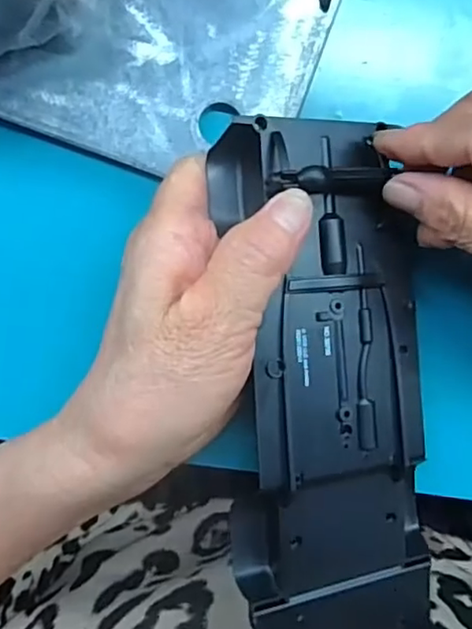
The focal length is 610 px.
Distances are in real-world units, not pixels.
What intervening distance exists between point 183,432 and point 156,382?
0.020 metres

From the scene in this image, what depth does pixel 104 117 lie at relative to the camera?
24.7 cm

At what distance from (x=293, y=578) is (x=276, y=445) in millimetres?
50

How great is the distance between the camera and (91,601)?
0.285 m

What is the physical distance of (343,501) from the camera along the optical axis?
23.2cm

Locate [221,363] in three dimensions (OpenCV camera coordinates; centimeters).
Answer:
(-0.4, 1.5, 19.6)

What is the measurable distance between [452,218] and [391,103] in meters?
0.079

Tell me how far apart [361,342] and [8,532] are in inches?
5.45

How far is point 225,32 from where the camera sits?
243 millimetres

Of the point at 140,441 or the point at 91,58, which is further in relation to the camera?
the point at 91,58

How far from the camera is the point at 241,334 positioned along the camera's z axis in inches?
7.75

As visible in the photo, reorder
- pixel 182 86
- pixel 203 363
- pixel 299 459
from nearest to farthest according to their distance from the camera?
pixel 203 363
pixel 299 459
pixel 182 86

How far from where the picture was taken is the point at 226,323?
193mm

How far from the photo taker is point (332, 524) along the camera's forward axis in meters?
0.231

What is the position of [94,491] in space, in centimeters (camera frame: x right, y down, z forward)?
(-4.6, 5.8, 21.3)

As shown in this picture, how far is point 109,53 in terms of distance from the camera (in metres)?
0.246

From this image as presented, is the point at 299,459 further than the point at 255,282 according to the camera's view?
Yes

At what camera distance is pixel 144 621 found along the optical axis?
26.3cm

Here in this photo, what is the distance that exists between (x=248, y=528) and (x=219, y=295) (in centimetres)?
9.6

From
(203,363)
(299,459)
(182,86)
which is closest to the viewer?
(203,363)

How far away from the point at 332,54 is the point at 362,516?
0.187 meters

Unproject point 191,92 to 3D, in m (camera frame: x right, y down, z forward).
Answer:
(-0.018, -0.092, 0.246)

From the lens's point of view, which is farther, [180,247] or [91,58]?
[91,58]
